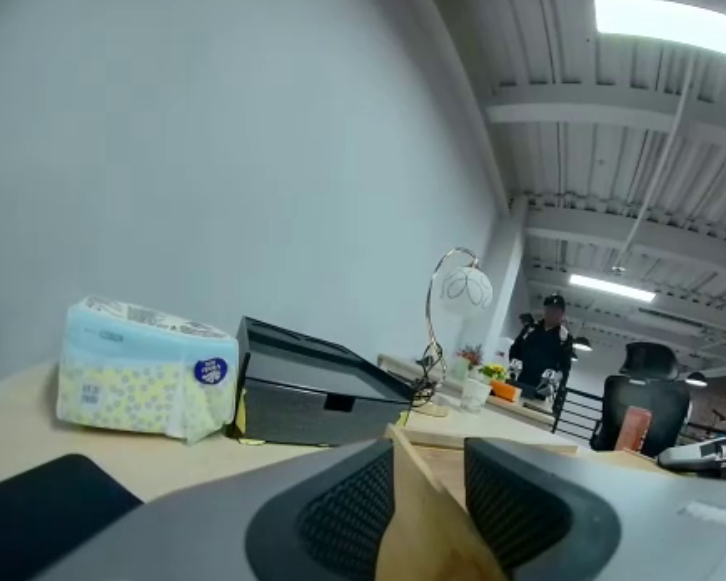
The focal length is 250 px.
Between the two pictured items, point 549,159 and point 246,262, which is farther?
point 549,159

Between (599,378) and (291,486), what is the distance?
5669 mm

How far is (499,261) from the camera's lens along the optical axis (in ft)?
8.28

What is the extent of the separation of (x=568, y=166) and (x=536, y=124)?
0.64m

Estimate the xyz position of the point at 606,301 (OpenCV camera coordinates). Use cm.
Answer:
(429.7, 6.5, 318.9)

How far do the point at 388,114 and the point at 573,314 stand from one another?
4.91m

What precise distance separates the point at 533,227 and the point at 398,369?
8.699 ft

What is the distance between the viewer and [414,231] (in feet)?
5.05

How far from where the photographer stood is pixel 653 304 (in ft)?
8.22

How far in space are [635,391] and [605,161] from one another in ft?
7.81

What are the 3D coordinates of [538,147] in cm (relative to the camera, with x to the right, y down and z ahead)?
(170.8, -157.1, 206.9)

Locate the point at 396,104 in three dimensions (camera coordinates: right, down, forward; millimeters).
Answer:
(127, -992, 1207)

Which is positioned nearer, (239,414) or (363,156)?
(239,414)

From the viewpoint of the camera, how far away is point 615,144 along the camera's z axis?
1480 mm

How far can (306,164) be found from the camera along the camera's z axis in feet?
3.15

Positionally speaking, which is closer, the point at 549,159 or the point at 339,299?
the point at 339,299

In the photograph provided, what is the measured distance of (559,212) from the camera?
8.394ft

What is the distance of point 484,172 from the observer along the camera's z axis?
2.18 m

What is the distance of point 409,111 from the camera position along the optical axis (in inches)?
50.80

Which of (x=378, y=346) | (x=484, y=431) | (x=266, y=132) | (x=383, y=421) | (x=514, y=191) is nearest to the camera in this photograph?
(x=383, y=421)

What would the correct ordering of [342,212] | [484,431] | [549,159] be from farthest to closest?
[549,159] → [342,212] → [484,431]

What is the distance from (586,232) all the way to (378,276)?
2787 millimetres

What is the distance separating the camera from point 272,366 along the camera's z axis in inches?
11.89
